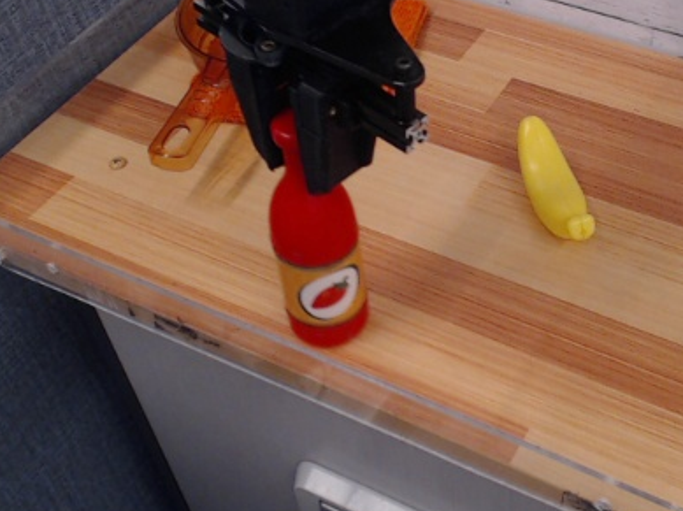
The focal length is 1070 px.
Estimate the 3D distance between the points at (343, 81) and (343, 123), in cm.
1.6
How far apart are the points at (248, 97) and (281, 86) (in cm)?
1.5
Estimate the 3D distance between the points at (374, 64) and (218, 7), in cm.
8.1
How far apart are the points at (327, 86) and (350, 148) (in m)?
0.040
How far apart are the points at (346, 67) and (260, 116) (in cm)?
4.8
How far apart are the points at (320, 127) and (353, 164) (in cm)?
3.7
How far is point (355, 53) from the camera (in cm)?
31.7
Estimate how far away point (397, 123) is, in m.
0.322
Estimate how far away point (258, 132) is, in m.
0.367
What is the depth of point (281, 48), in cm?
34.8
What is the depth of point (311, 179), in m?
0.360
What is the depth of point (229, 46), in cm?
34.6
